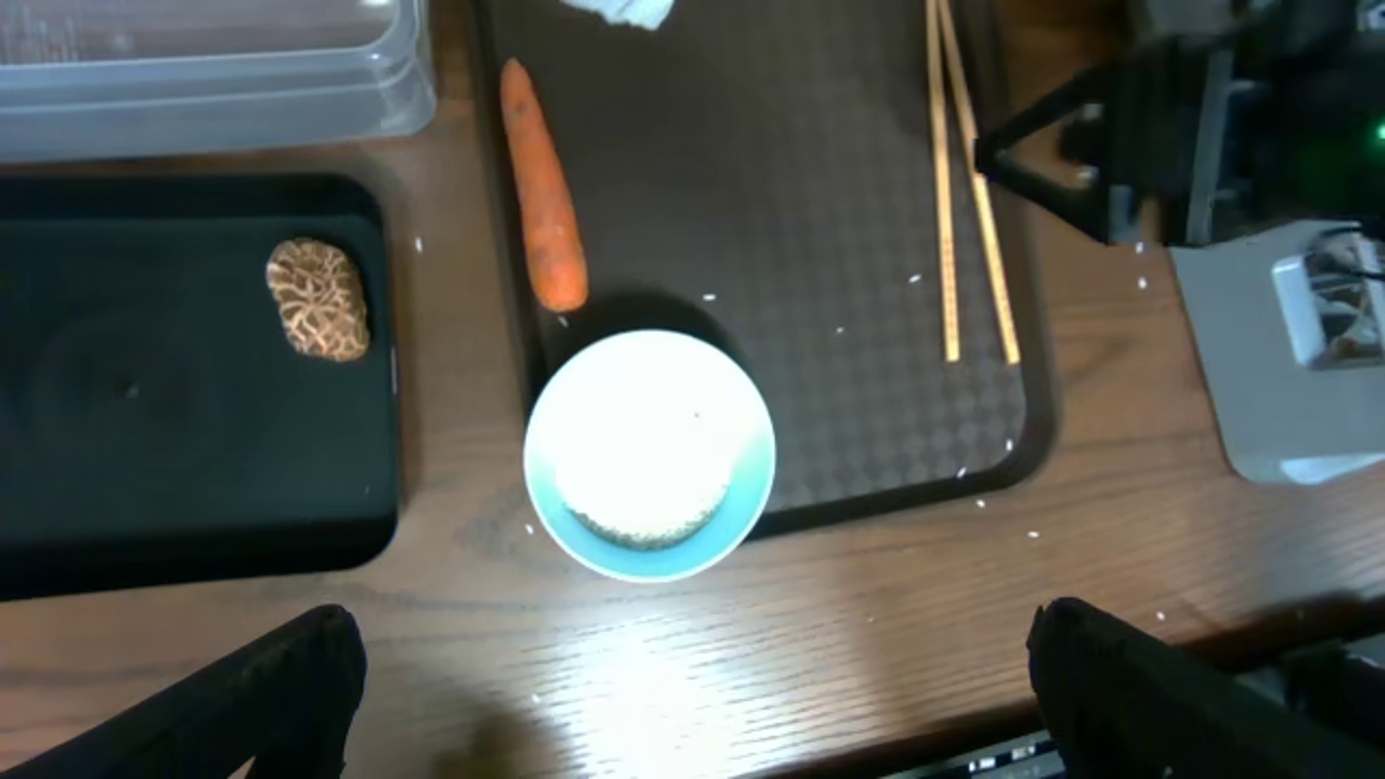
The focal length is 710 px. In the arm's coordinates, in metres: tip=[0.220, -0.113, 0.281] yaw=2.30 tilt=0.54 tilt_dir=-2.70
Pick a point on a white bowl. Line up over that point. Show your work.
White bowl: pixel (652, 457)
Going straight down, the gripper lands at: (604, 485)
Gap right in the picture ≈ 0.025 m
Gap up in the picture ≈ 0.014 m
Picture right, in the arm's axes = (cos(yaw), sin(yaw)) = (cos(2.30), sin(2.30)) = (-0.666, 0.746)
Picture up, in the arm's axes = (-sin(yaw), cos(yaw)) = (-0.746, -0.666)
Move = gap right * picture right + gap up * picture up = 0.025 * (-0.666, 0.746) + 0.014 * (-0.746, -0.666) = (-0.027, 0.009) m
Goal = tip + move = (0.220, -0.113) + (-0.027, 0.009) = (0.193, -0.104) m
Distance to move = sqrt((-0.027)^2 + 0.009^2) = 0.028 m
Already lined up (within 0.02 m)? 0.028 >= 0.02, so no
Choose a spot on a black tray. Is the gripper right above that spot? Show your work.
Black tray: pixel (130, 457)
Going straight down, the gripper lands at: (604, 485)
Gap right in the picture ≈ -0.232 m
Gap up in the picture ≈ 0.012 m
Picture right, in the arm's axes = (cos(yaw), sin(yaw)) = (cos(2.30), sin(2.30)) = (-0.666, 0.746)
Picture up, in the arm's axes = (-sin(yaw), cos(yaw)) = (-0.746, -0.666)
Move = gap right * picture right + gap up * picture up = -0.232 * (-0.666, 0.746) + 0.012 * (-0.746, -0.666) = (0.146, -0.181) m
Goal = tip + move = (0.220, -0.113) + (0.146, -0.181) = (0.366, -0.294) m
Distance to move = sqrt(0.146^2 + (-0.181)^2) = 0.233 m
Lined up (within 0.02 m)? 0.233 >= 0.02, so no
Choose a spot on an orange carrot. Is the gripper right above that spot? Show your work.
Orange carrot: pixel (544, 217)
Going straight down, the gripper lands at: (604, 485)
Gap right in the picture ≈ -0.034 m
Gap up in the picture ≈ 0.135 m
Picture right, in the arm's axes = (cos(yaw), sin(yaw)) = (cos(2.30), sin(2.30)) = (-0.666, 0.746)
Picture up, in the arm's axes = (-sin(yaw), cos(yaw)) = (-0.746, -0.666)
Move = gap right * picture right + gap up * picture up = -0.034 * (-0.666, 0.746) + 0.135 * (-0.746, -0.666) = (-0.078, -0.115) m
Goal = tip + move = (0.220, -0.113) + (-0.078, -0.115) = (0.142, -0.228) m
Distance to move = sqrt((-0.078)^2 + (-0.115)^2) = 0.139 m
Lined up (within 0.02 m)? 0.139 >= 0.02, so no
